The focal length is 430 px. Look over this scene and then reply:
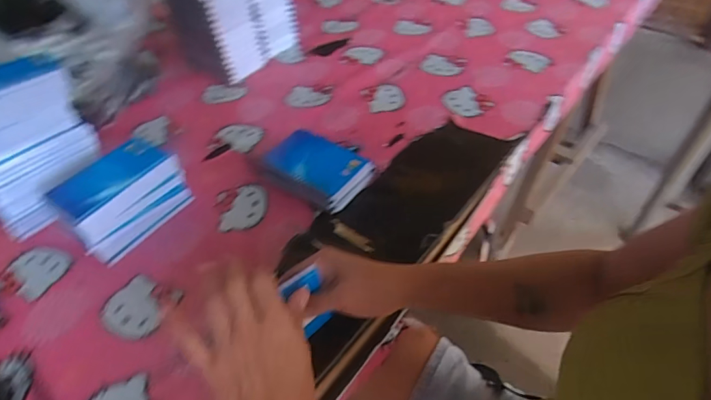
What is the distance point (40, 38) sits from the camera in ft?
1.96

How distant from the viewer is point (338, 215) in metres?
0.56

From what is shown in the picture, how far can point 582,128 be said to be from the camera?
6.169ft

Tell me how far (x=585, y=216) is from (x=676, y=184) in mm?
331

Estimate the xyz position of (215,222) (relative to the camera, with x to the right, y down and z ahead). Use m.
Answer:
(-0.183, 0.029, 0.561)

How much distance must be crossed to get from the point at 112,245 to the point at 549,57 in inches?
31.82

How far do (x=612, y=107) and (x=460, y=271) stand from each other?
1.76 metres

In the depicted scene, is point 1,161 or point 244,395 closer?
point 244,395

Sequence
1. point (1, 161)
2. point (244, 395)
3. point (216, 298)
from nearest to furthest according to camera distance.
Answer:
point (244, 395), point (216, 298), point (1, 161)

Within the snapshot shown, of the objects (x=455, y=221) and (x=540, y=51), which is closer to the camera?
(x=455, y=221)

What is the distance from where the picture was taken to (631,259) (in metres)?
0.39

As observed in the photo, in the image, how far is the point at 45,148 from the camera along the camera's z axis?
0.56 m

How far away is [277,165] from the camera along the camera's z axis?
1.907 feet

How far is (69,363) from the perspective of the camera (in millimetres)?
442

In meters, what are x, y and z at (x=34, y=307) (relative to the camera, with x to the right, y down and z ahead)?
(-0.374, 0.126, 0.502)

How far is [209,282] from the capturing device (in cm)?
36.5

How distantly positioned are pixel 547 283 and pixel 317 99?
0.50 meters

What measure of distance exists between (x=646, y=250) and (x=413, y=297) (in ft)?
0.69

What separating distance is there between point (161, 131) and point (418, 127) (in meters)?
0.43

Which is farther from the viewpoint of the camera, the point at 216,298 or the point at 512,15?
the point at 512,15

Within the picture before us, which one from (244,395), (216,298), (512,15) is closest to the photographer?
(244,395)

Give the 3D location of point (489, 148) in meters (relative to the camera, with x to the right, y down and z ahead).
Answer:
(0.200, -0.077, 0.640)

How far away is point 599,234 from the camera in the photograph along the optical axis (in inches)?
66.80
